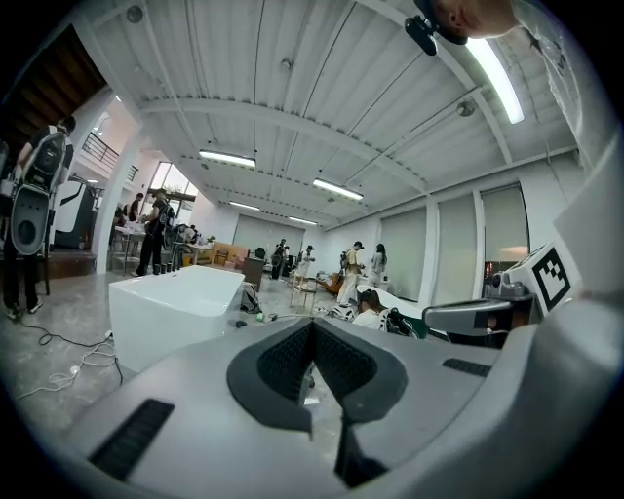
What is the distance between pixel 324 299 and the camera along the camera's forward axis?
3.611 m

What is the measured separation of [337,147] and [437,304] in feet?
10.923

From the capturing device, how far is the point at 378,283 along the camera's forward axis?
3.057m

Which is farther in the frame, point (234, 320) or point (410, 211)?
point (410, 211)

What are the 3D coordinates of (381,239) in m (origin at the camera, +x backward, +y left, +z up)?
(-3.867, -2.009, 0.241)

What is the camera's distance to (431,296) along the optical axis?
7.250 ft

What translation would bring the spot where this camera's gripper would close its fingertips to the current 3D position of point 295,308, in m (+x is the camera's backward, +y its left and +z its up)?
(-2.526, 0.271, -1.089)

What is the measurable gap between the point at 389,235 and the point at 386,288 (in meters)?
1.418

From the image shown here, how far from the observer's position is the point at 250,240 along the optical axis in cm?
520.1

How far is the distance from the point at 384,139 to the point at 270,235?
178.02 inches

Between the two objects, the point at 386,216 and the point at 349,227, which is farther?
the point at 349,227

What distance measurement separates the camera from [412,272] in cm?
274.5

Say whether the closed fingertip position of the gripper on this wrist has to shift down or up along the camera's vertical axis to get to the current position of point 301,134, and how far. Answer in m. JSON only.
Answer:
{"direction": "up", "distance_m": 1.929}

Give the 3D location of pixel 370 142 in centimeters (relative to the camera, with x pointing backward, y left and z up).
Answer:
(-195.5, -97.5, 168.3)

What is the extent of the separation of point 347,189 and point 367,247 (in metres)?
1.999

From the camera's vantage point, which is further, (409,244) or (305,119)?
(409,244)

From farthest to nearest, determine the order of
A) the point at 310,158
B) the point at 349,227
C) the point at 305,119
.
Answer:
the point at 349,227
the point at 310,158
the point at 305,119

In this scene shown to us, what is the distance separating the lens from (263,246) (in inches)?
207.55

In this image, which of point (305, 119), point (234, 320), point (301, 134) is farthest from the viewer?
point (301, 134)

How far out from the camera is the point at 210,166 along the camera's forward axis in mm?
3159

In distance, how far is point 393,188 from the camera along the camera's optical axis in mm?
2996

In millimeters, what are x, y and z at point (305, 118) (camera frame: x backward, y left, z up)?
(-1735, 62, 1895)

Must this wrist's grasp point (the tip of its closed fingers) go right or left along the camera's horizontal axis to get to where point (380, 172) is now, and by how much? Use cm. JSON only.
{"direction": "right", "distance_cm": 141.7}

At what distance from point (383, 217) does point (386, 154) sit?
2152mm

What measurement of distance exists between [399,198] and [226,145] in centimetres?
407.4

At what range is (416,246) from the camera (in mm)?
2800

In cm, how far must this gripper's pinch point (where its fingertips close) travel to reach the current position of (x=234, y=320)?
154.7
